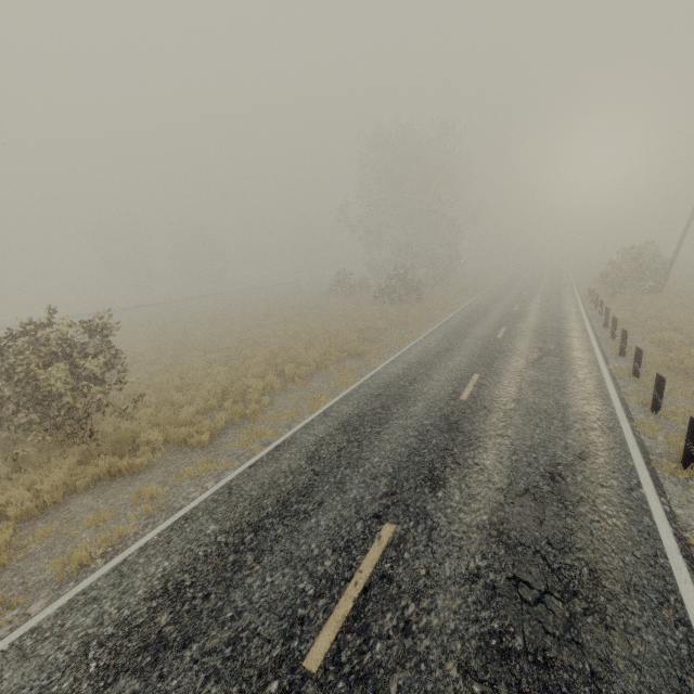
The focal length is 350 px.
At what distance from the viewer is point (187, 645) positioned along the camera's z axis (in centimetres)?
398

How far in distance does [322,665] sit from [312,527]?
198 centimetres

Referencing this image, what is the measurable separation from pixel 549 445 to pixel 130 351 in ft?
64.9

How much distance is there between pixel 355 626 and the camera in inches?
159

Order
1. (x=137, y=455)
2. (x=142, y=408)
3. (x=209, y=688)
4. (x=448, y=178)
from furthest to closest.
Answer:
(x=448, y=178) > (x=142, y=408) > (x=137, y=455) > (x=209, y=688)

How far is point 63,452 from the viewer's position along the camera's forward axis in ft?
28.0

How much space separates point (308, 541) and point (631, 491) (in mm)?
5511

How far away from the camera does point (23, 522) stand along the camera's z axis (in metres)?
6.68

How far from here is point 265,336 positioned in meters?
20.9

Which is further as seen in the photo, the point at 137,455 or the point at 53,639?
the point at 137,455

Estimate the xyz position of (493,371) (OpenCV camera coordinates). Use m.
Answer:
(4.97, 0.83, 11.74)

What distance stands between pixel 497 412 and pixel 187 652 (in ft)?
25.3

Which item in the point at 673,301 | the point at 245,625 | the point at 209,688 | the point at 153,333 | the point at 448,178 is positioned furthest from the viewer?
the point at 448,178

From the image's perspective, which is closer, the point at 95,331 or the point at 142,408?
the point at 95,331

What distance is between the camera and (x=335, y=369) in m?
14.2

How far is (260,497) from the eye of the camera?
6480mm

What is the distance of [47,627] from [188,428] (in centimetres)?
500

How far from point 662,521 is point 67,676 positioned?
808 centimetres

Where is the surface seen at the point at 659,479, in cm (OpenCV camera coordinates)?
(572, 243, 635)

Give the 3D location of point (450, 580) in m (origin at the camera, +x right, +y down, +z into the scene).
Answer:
(1.34, 3.03, 4.50)

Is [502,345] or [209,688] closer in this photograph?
[209,688]
